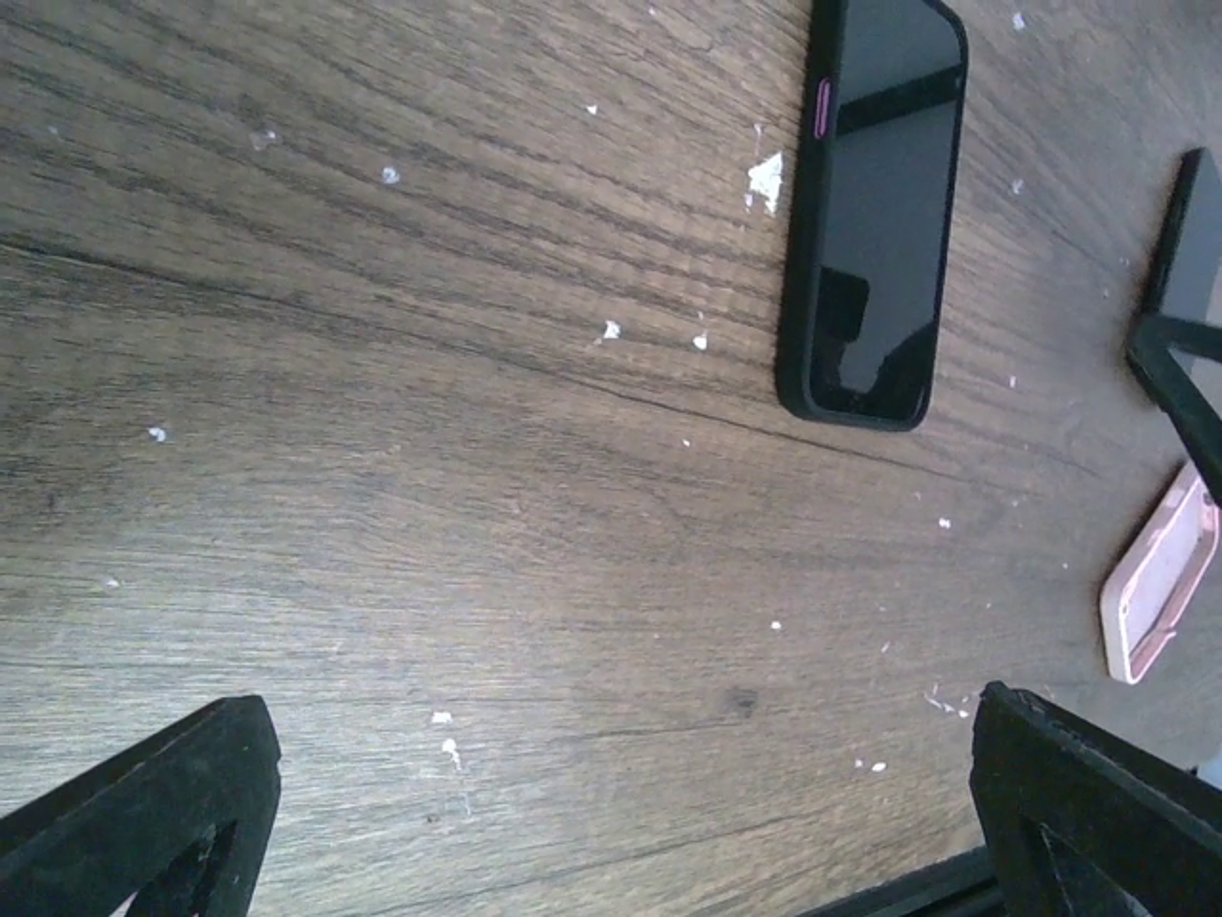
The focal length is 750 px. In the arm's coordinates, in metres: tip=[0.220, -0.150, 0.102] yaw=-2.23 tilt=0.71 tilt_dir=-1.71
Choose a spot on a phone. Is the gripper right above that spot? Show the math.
Phone: at (884, 58)
Spot straight below the gripper: (374, 583)
Offset right in the image ≈ 0.170 m
Offset up in the image ≈ 0.152 m
Image right, in the arm's axes = (cos(yaw), sin(yaw)) = (cos(-2.23), sin(-2.23)) = (-0.612, -0.790)
Image up, in the arm's axes = (-sin(yaw), cos(yaw)) = (0.790, -0.612)
Move = offset right * image right + offset up * image up = 0.170 * (-0.612, -0.790) + 0.152 * (0.790, -0.612) = (0.016, -0.227) m
New position = tip + move = (0.220, -0.150) + (0.016, -0.227) = (0.236, -0.377) m
Length of the move = sqrt(0.016^2 + (-0.227)^2) = 0.228 m
Lined up (within 0.02 m)? 0.228 >= 0.02, so no
